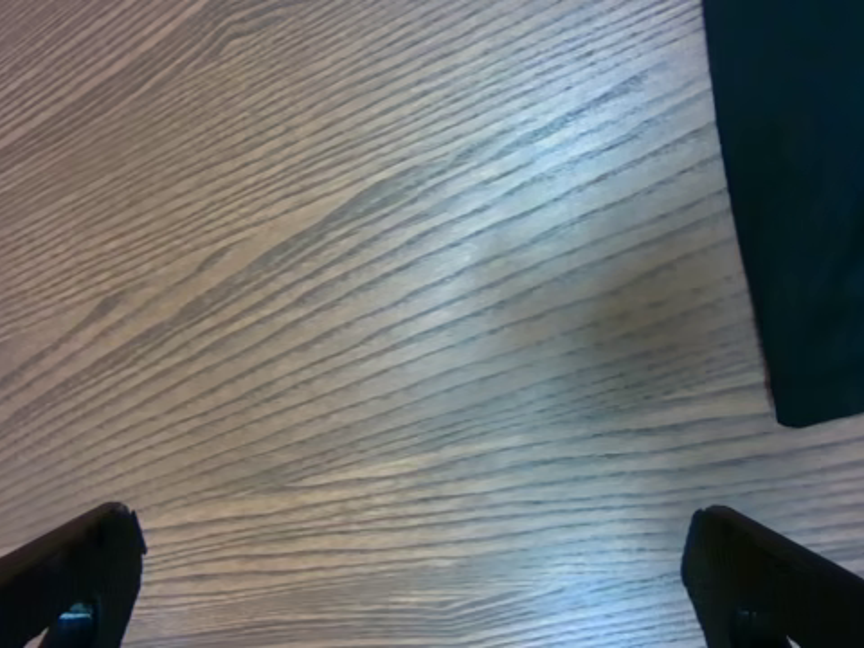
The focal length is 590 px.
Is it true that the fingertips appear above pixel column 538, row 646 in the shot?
yes
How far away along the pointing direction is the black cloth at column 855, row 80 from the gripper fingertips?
0.134 m
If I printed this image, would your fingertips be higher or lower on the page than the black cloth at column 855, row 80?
lower
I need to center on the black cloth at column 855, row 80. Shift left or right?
right
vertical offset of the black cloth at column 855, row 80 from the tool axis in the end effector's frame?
0.065 m up
